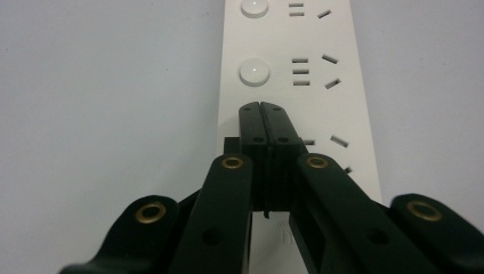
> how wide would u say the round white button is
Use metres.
0.015 metres
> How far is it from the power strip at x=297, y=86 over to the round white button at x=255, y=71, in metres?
0.022 metres
